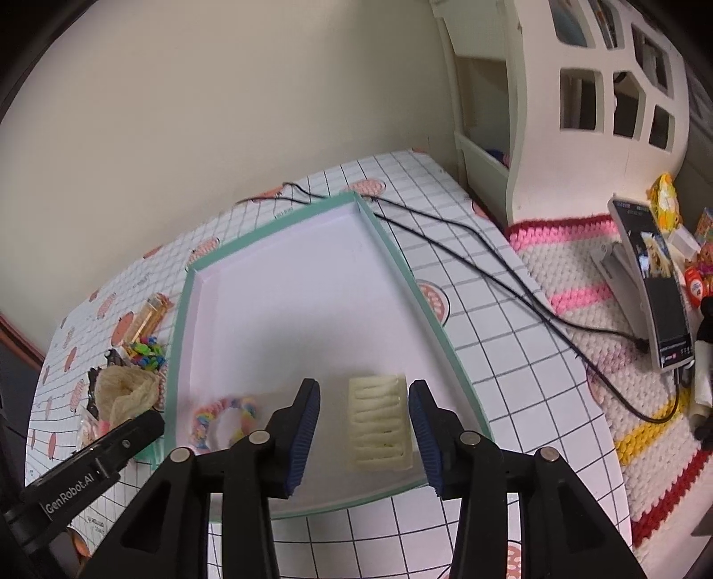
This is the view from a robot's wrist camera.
Pick the farther one: the surface at 131,247 or the surface at 508,203. the surface at 131,247
Please tell me whether the surface at 371,111 or the surface at 388,354 is farther from the camera. the surface at 371,111
Estimate how far the surface at 388,354 lies from the surface at 508,203 in the physical scene. 19.8 centimetres
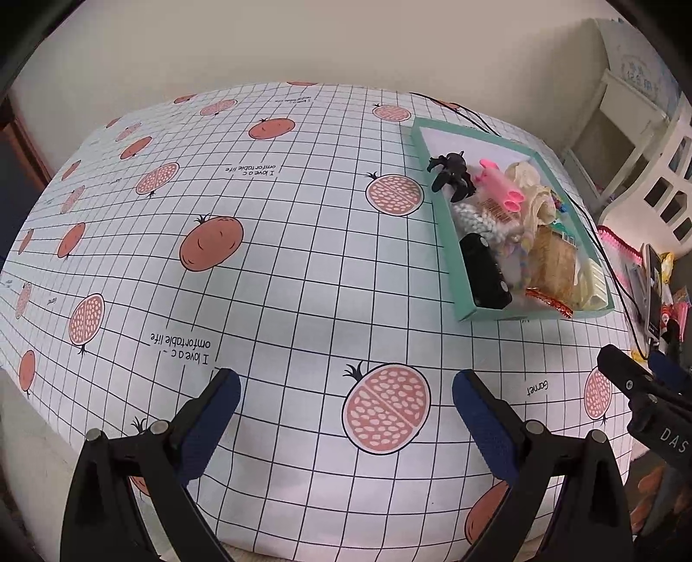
Pick the farther one: the surface at 240,252 or the surface at 374,501. the surface at 240,252
Please tell me whether the surface at 348,183 or the surface at 481,226 is farther from the camera. the surface at 348,183
Estimate how far the surface at 357,425 lies from the surface at 348,183 in the physical scene. 23.6 centimetres
